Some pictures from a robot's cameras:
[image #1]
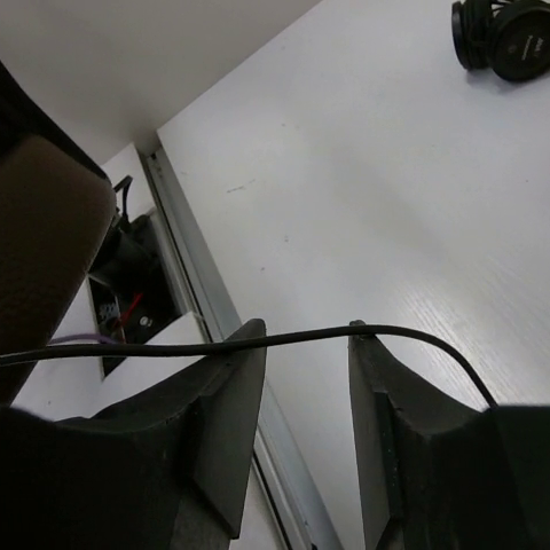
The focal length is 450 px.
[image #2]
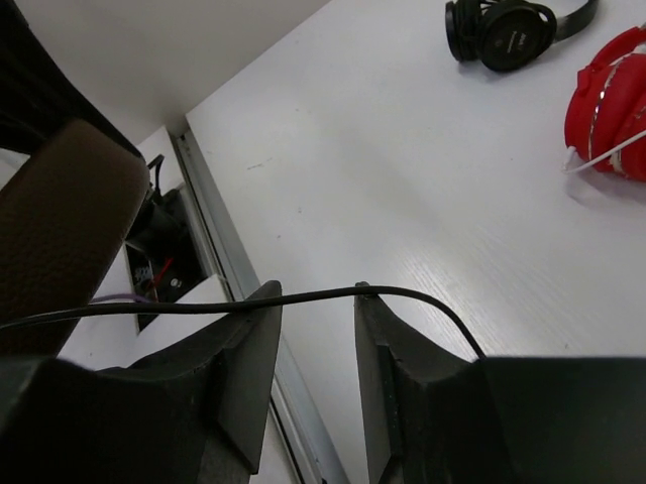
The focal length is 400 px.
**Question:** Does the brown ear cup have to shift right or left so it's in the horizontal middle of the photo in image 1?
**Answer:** Right

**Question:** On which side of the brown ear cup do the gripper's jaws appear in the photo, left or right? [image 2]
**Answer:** Right

